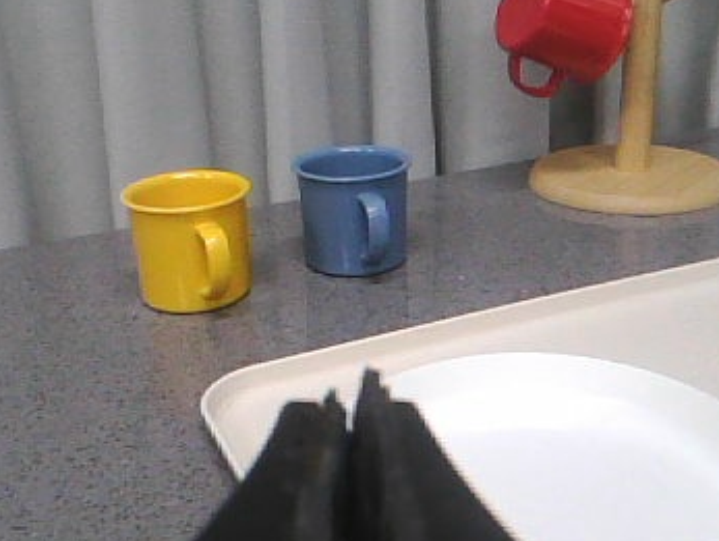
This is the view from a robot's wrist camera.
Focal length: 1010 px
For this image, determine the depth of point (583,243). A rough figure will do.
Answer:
69 cm
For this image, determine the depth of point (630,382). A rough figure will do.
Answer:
46 cm
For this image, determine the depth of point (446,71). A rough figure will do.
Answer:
83 cm
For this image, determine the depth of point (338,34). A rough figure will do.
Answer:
79 cm
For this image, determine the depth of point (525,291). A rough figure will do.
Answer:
62 cm
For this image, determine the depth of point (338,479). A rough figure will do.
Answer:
11 cm
